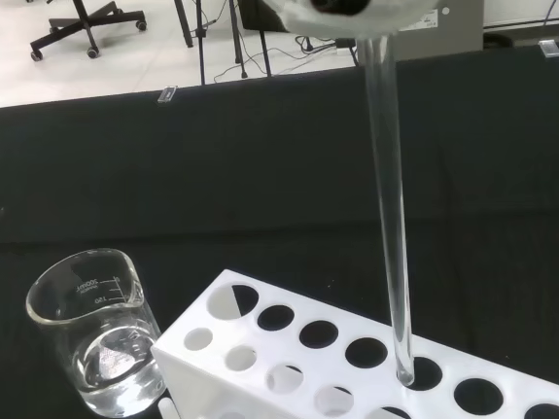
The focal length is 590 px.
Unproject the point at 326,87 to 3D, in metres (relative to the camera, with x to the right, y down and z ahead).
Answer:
(0.060, -0.158, 0.771)

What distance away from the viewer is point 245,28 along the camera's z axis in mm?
3014

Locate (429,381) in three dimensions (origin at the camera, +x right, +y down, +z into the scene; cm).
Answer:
(7.4, 8.5, 29.6)

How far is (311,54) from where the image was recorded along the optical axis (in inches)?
107.91

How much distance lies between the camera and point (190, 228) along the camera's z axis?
22.41 inches

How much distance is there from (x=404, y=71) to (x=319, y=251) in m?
0.360

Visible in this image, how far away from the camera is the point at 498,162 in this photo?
0.574m

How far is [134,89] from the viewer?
272.9cm

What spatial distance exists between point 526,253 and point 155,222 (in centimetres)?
34.0

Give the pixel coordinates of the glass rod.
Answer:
[389,220]

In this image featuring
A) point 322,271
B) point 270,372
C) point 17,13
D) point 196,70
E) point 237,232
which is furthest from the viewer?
point 17,13

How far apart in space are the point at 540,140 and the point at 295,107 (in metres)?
0.286

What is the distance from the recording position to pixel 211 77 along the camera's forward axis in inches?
106.72

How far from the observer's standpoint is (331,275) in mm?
485

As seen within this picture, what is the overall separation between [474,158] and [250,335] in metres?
0.351

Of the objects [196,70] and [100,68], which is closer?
[196,70]

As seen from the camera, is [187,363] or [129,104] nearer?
[187,363]

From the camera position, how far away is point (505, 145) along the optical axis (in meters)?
0.596
